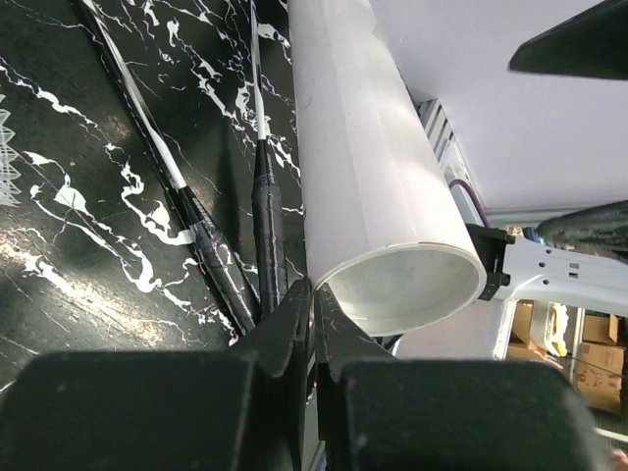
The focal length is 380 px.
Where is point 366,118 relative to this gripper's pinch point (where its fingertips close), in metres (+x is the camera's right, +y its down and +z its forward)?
(0.024, -0.071, 0.013)

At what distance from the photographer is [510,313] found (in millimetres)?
923

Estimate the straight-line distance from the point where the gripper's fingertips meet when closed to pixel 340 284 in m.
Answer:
0.021

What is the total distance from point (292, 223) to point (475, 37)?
40.4 cm

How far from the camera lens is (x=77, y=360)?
0.034 m

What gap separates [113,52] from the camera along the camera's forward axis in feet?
0.860

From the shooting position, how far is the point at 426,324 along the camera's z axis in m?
0.162

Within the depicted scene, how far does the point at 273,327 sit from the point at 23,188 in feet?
0.736

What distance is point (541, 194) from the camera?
0.731m

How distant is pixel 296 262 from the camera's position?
1.324 ft

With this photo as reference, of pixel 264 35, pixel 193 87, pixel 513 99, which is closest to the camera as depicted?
pixel 193 87

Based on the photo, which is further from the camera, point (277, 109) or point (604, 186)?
point (604, 186)

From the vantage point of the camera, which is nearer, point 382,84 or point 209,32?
point 382,84

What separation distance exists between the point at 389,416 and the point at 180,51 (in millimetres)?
345

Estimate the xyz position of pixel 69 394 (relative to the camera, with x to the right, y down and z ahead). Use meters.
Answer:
(-0.021, 0.013, 0.032)

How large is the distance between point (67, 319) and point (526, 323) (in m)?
2.720

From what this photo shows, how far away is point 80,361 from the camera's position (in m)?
0.034

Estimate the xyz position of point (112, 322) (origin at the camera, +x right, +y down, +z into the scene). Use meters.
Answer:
(-0.144, 0.059, 0.269)

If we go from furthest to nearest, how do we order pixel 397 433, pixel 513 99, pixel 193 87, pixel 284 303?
pixel 513 99 > pixel 193 87 > pixel 284 303 > pixel 397 433

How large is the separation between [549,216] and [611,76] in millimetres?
625

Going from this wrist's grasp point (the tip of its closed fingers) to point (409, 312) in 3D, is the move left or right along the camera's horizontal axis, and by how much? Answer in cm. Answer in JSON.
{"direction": "right", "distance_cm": 4.3}

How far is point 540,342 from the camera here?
93.16 inches

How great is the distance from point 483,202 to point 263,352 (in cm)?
82.3

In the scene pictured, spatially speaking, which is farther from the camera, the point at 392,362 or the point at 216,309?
the point at 216,309

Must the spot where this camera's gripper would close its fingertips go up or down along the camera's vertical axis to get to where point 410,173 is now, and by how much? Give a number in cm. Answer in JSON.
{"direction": "up", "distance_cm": 4.4}

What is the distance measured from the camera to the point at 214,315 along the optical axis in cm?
33.0

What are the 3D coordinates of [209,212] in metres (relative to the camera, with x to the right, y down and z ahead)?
(-0.091, -0.023, 0.327)
